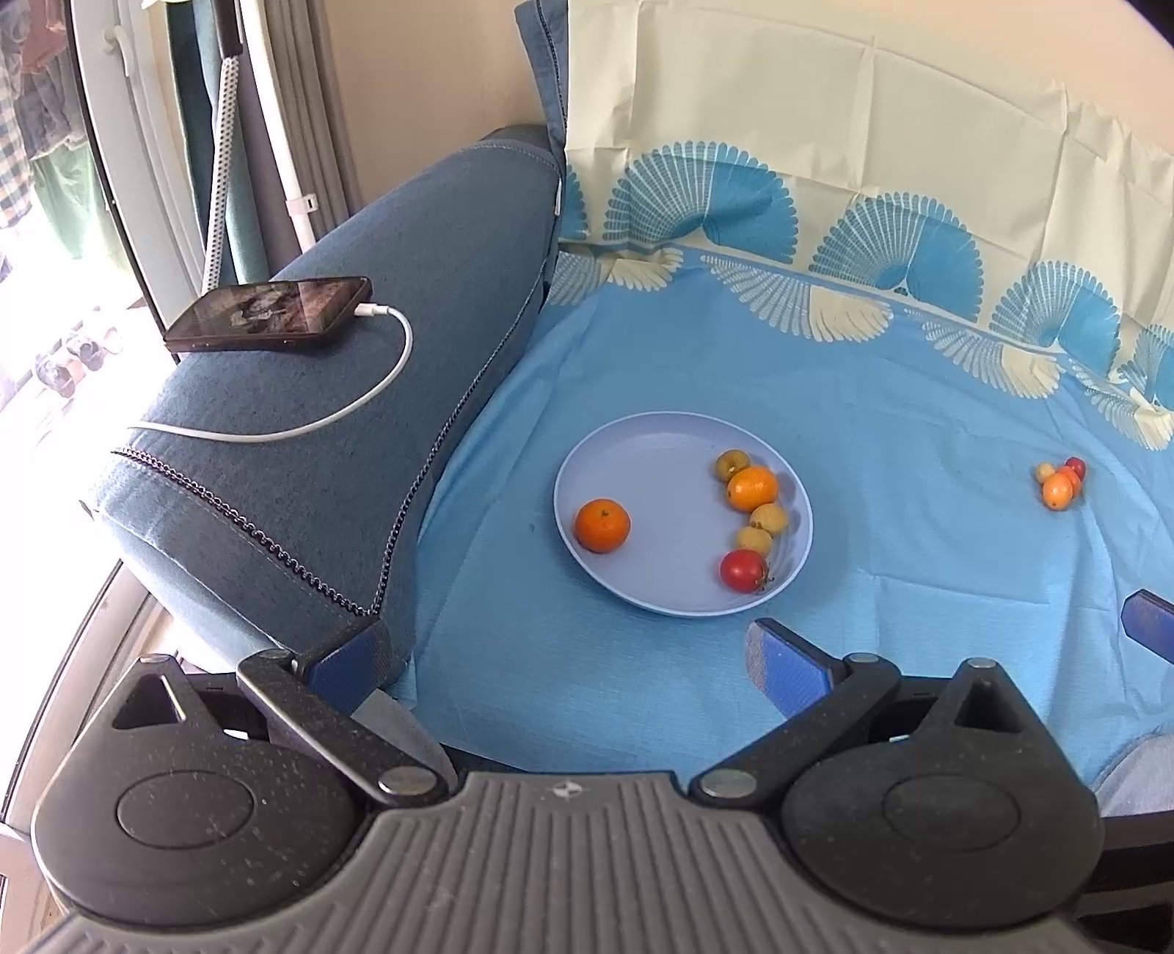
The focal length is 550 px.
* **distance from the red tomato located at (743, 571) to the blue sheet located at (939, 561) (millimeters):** 188
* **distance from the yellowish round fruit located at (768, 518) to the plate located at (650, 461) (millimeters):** 106
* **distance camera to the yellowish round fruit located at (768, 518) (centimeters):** 37.9
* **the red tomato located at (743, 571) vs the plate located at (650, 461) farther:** plate
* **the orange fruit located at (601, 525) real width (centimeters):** 3.7
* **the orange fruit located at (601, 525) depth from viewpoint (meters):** 0.368
